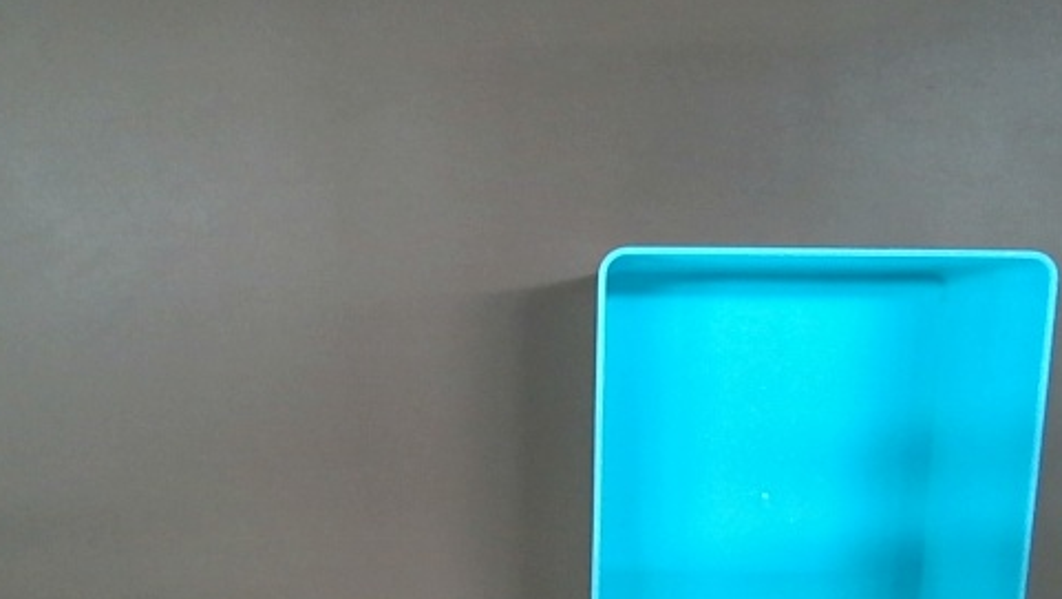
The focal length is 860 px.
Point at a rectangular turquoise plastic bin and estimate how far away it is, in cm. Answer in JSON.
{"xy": [818, 416], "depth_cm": 55.4}
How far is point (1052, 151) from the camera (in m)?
0.528
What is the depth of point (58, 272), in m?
0.556
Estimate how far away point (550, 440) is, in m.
0.564
